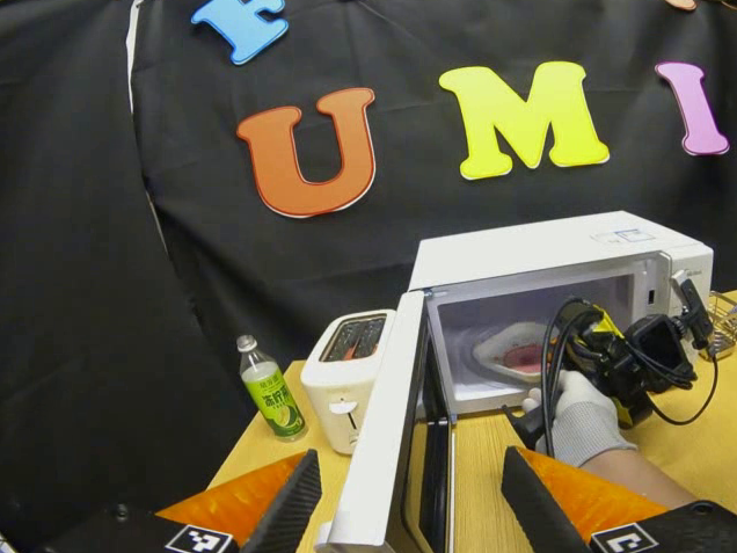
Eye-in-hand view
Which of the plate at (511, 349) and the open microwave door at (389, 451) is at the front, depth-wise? open microwave door
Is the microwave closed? No, it's open.
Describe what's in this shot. A gloved hand holding a black and yellow device with cables reaches into an open white microwave on a wooden table, with a toaster and a bottle nearby and colorful letters on a black backdrop.
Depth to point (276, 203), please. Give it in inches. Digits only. 29.4
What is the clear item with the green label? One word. Bottle
